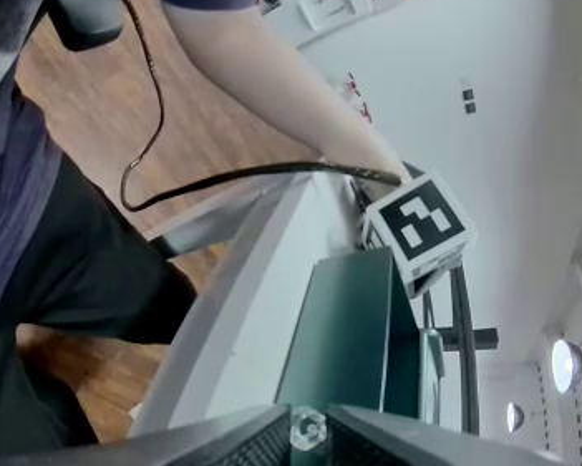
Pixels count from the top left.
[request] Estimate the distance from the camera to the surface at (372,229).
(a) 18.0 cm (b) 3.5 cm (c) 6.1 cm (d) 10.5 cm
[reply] a
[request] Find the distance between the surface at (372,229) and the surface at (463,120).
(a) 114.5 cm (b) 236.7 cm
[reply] b
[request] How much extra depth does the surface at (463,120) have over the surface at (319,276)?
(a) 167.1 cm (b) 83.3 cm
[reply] a
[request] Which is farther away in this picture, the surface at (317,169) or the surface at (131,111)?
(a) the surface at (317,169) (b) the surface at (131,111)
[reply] b
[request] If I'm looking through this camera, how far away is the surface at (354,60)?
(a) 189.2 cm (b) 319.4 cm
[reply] a
